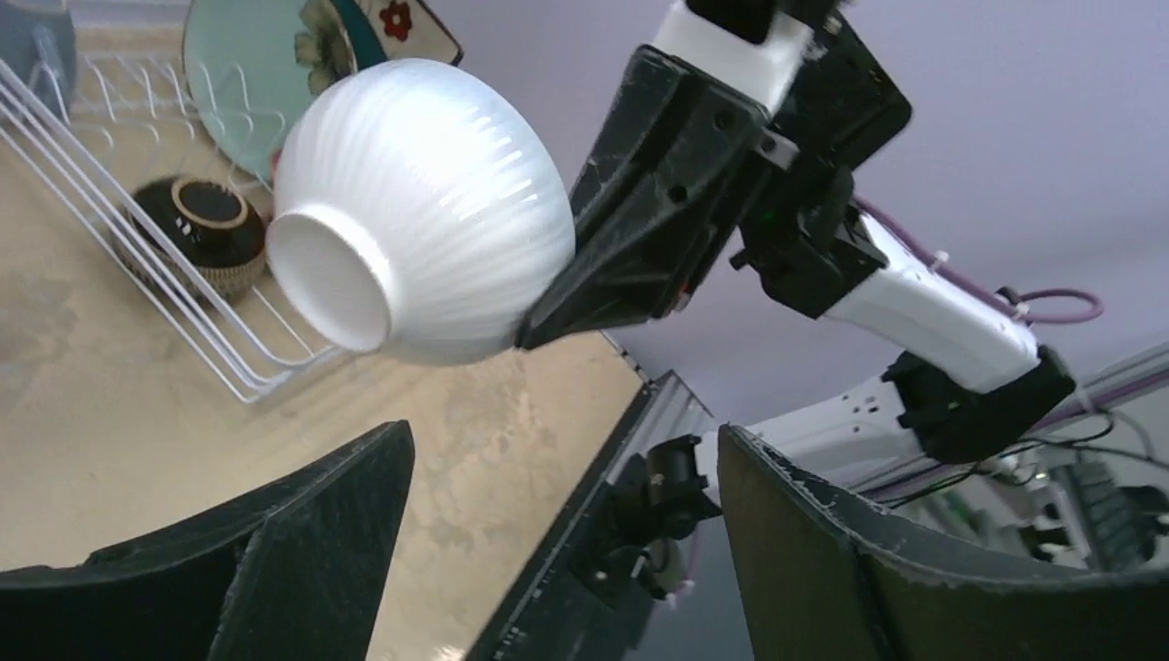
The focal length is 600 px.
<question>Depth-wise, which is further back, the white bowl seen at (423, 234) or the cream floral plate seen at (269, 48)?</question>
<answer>cream floral plate</answer>
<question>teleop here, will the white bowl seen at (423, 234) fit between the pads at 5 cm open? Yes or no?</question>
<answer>No.</answer>
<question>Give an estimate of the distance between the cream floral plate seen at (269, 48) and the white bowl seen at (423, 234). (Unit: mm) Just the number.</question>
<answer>511</answer>
